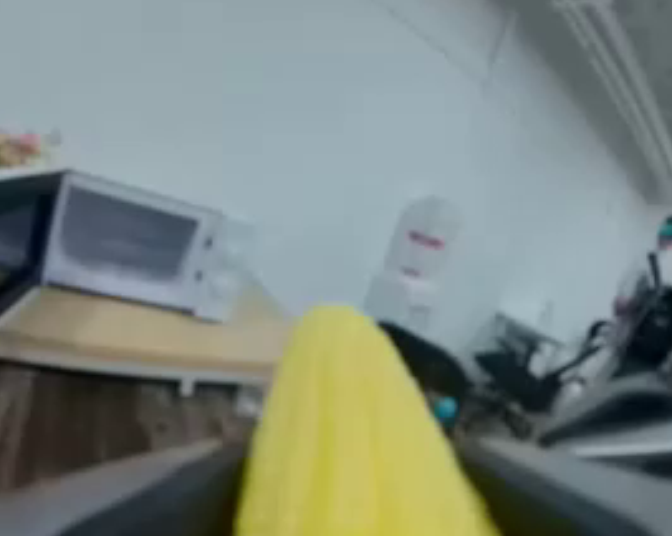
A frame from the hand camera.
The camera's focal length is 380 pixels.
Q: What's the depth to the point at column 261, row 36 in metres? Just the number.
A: 1.5
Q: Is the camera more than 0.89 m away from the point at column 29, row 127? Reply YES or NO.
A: YES
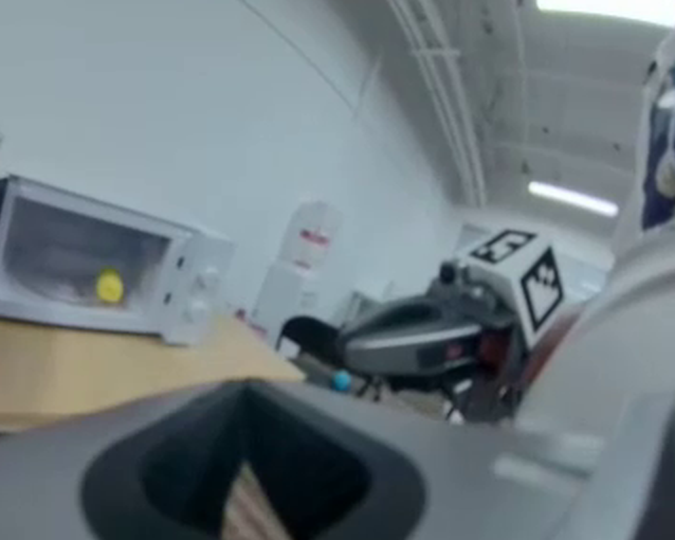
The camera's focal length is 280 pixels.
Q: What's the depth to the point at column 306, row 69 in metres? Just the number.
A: 1.6
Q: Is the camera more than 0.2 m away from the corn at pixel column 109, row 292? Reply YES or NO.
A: YES
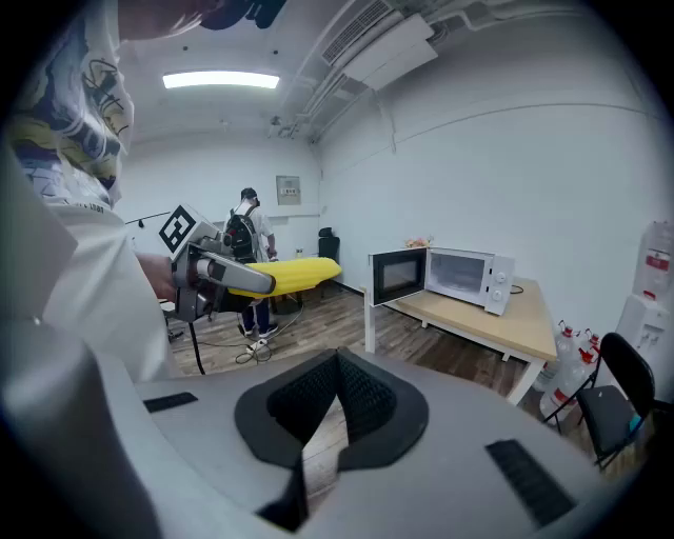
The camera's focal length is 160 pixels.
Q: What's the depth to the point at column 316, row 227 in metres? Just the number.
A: 3.0
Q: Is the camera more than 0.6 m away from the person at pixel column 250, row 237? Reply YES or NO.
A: YES
